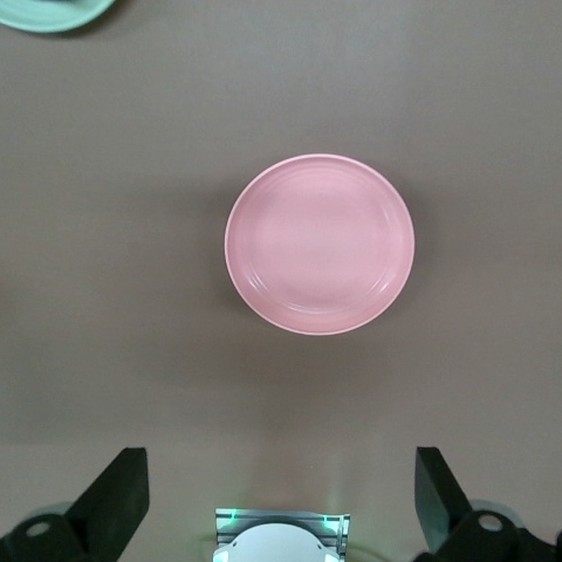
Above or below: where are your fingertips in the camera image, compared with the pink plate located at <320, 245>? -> The fingertips appear below the pink plate located at <320, 245> in the camera image.
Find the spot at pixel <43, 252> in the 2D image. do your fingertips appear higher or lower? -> The fingertips are lower in the 2D image.
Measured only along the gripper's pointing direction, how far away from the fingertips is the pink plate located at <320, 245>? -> Roughly 34.0 cm ahead of the tips.
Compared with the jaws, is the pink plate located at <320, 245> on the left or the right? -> Right, I think.
